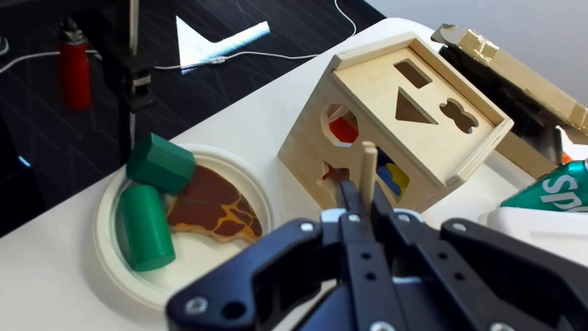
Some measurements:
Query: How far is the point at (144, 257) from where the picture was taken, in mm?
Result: 246
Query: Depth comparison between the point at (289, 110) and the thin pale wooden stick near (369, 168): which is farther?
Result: point at (289, 110)
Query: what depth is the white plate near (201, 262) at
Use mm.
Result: 283
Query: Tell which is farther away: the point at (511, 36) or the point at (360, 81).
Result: point at (511, 36)
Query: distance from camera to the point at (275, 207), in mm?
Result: 328
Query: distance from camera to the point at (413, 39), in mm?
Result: 367
